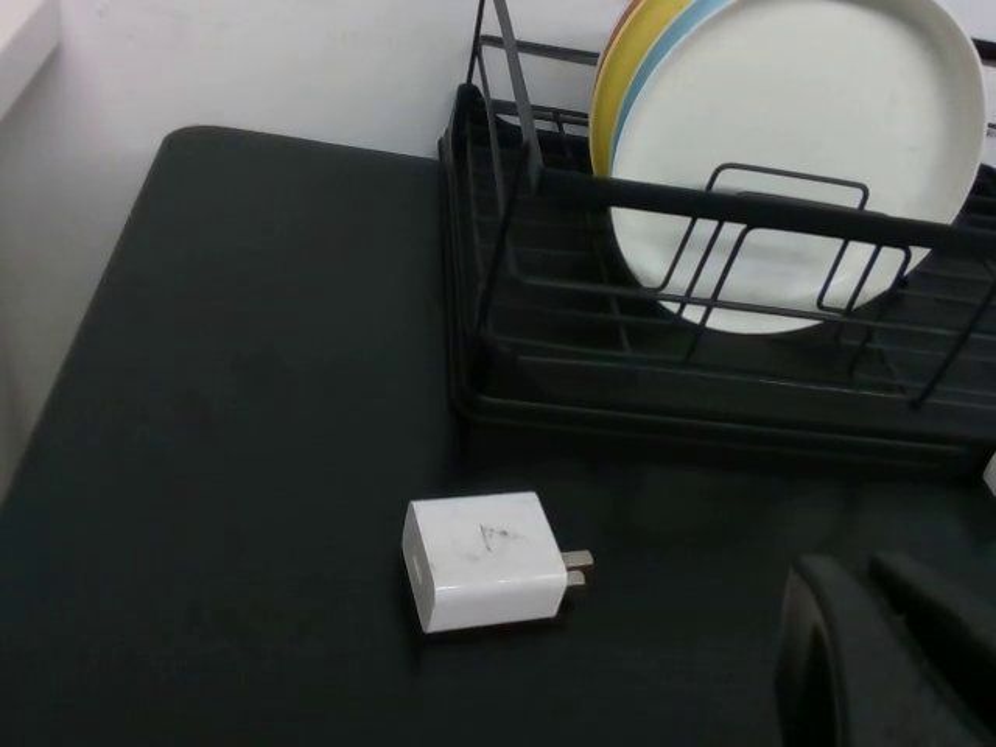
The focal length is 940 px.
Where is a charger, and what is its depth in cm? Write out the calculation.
Pixel: (483, 562)
Edge pixels: (490, 495), (505, 625)
Apparent size = sqrt((505 - 490)^2 + (625 - 495)^2) = 131 px
True size: about 5.1 cm
Depth = focal length * true size / apparent size = 940 * 5.1 / 131 = 36.6 cm
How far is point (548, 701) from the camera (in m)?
0.35
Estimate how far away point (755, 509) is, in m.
0.44
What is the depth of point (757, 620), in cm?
39.1
